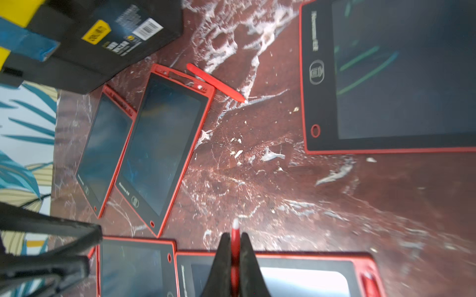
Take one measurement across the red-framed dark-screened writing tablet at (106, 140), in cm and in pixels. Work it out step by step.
Physical size ≈ 22.3 cm
Edge pixels: (87, 200), (121, 97)
Size in the image = √((121 − 87)² + (200 − 97)²) = 108 px
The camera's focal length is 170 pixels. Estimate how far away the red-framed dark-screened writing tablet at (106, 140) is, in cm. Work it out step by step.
Depth = focal length × physical size ÷ size in the image = 170 × 22.3 ÷ 108 = 35.1 cm
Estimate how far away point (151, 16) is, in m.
0.215
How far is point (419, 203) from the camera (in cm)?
12.4
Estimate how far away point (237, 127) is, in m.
0.202
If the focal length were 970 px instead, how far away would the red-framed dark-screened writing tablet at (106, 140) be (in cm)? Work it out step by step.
Depth = focal length × physical size ÷ size in the image = 970 × 22.3 ÷ 108 = 200.3 cm
